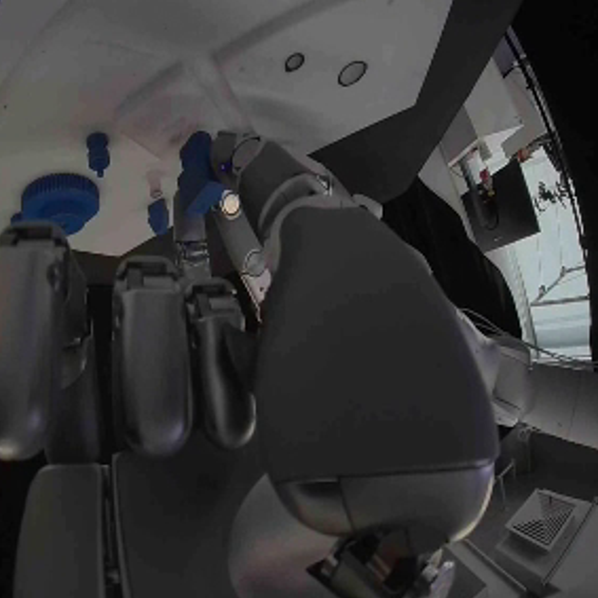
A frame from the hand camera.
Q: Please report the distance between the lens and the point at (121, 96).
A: 4.6 inches
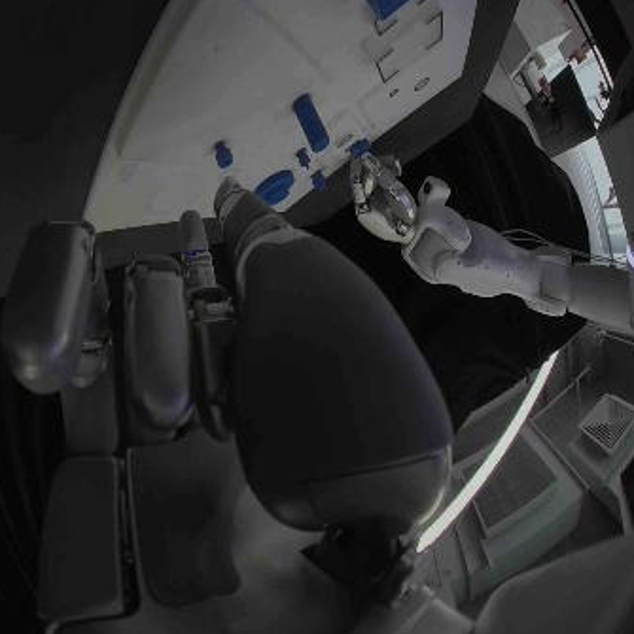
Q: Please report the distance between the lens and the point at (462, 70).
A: 11.7 inches
